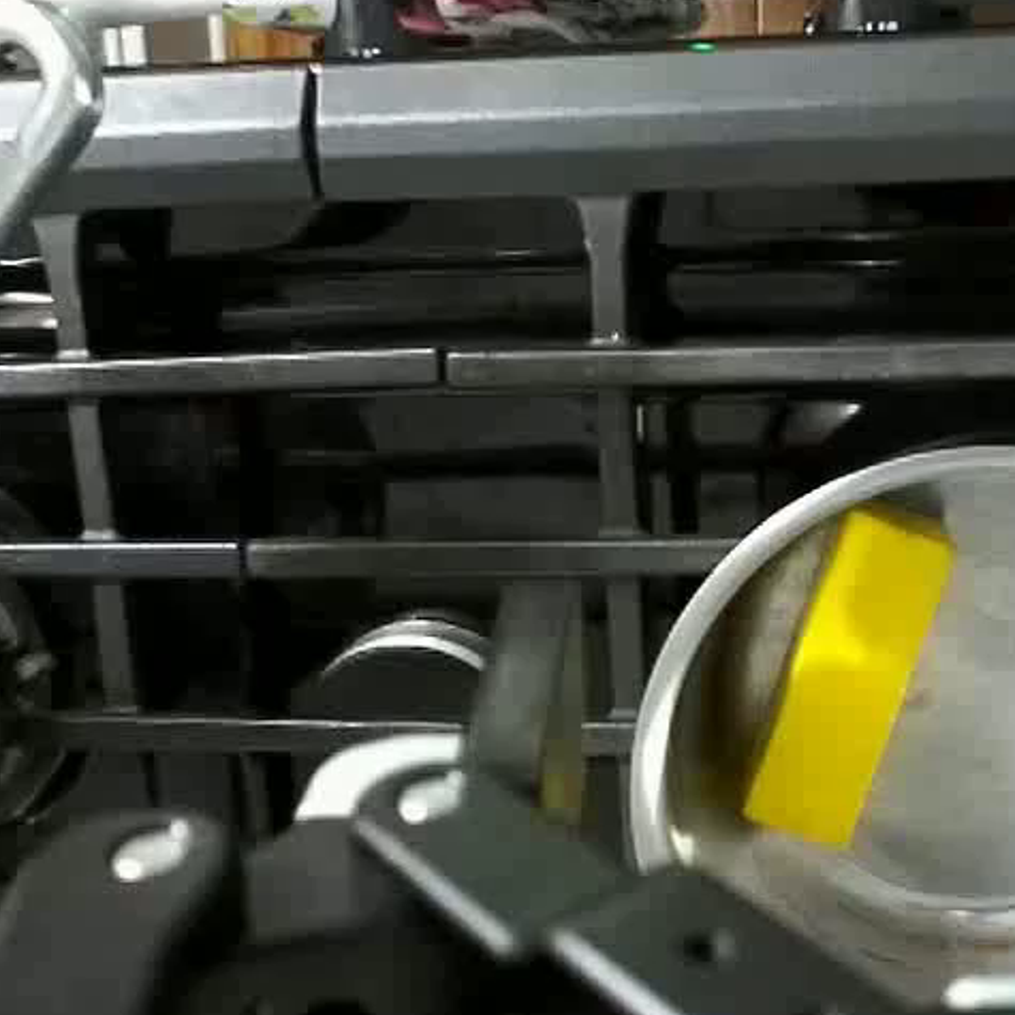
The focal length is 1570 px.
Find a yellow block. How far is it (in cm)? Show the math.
Location: (853, 676)
Edge pixels: (792, 834), (905, 513)
Apparent size = sqrt((905 - 792)**2 + (834 - 513)**2) = 340 px
True size ~ 8.5 cm
Depth = focal length * true size / apparent size = 1570 * 8.5 / 340 = 39.2 cm
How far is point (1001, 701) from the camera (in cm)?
40.8
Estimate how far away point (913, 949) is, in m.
0.405
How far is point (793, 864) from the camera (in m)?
0.402
